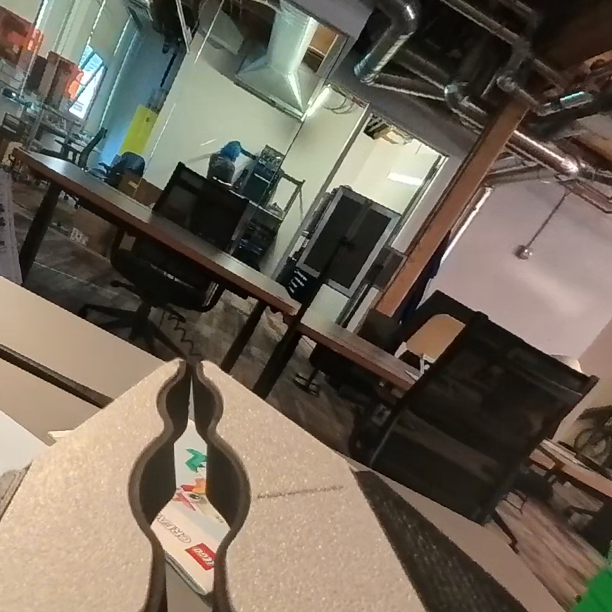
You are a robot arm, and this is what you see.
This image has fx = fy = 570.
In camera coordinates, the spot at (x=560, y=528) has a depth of 494.1 cm.
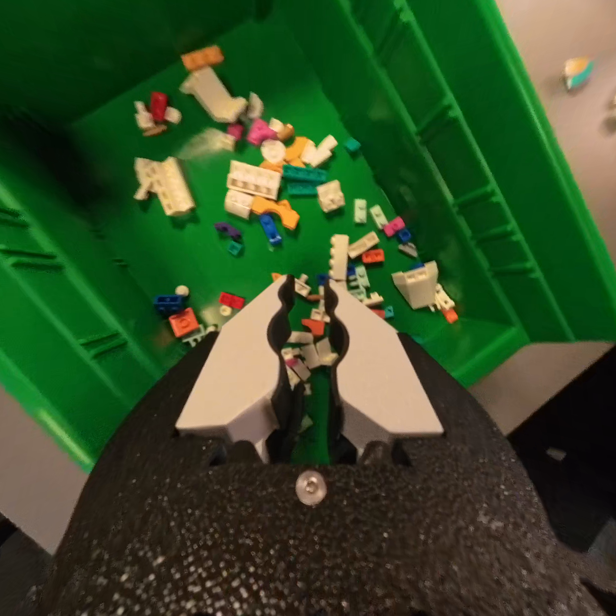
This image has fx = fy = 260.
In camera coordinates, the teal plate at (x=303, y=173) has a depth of 18.0 cm.
